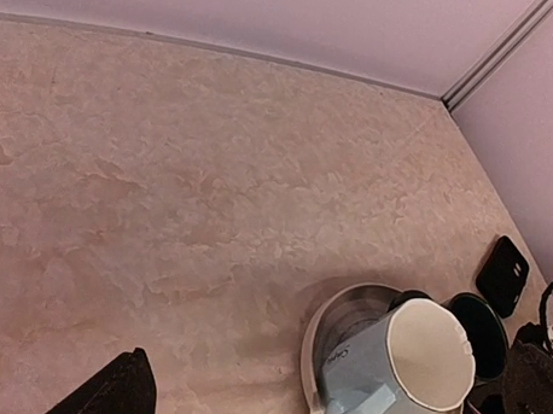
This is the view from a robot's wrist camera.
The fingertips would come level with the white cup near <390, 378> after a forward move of 96 millimetres.
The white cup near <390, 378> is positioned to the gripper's right.
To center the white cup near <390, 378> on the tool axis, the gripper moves 42 millimetres to the right and 136 millimetres down.
